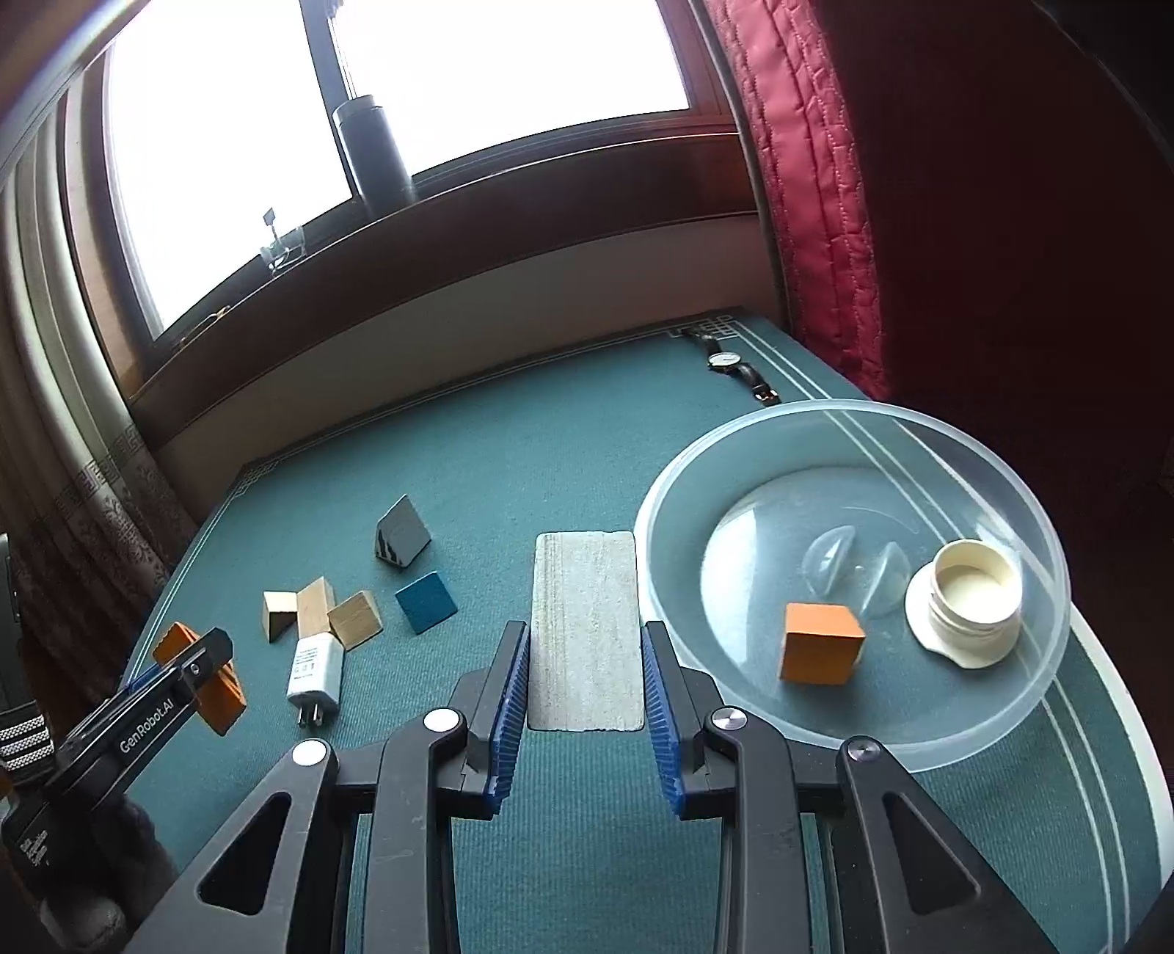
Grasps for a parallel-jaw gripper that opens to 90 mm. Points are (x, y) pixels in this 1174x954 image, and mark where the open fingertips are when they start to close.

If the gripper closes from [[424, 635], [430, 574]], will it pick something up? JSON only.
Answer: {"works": false, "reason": "slips"}

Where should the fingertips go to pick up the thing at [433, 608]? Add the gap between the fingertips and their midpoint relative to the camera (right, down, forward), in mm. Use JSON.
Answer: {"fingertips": [[398, 627], [456, 578]], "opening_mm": 48, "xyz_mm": [-97, 52, 254]}

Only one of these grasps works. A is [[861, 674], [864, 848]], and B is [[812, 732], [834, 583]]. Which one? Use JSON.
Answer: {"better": "B", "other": "finger_hits_object"}

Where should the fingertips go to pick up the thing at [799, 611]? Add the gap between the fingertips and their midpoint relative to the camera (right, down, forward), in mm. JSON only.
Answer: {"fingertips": [[756, 643], [872, 654]], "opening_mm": 53, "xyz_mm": [95, 57, 168]}

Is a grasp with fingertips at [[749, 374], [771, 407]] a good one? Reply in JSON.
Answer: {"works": false, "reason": "slips"}

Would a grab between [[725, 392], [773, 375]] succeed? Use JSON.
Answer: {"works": true}

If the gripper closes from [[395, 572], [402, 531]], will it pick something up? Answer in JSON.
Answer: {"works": true}

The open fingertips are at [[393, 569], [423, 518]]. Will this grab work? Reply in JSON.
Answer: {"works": true}

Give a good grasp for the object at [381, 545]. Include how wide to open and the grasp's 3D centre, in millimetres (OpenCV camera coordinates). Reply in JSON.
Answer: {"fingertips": [[372, 572], [442, 517]], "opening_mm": 63, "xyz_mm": [-125, 20, 292]}

